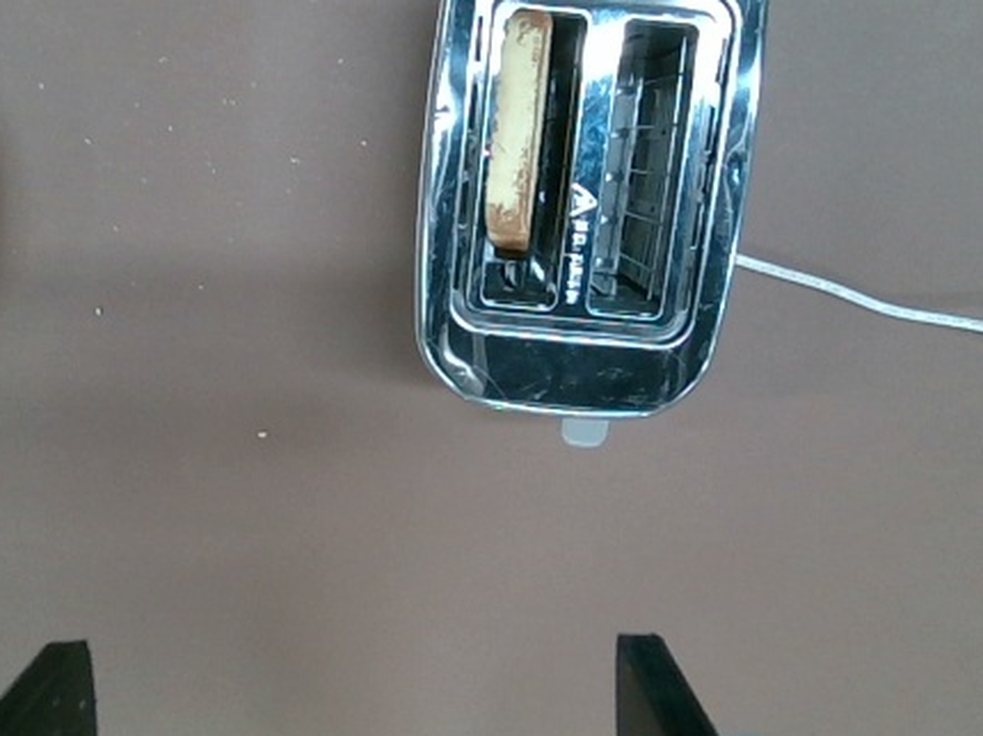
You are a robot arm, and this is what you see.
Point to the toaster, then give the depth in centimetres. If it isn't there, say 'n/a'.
[593, 245], 42.9 centimeters
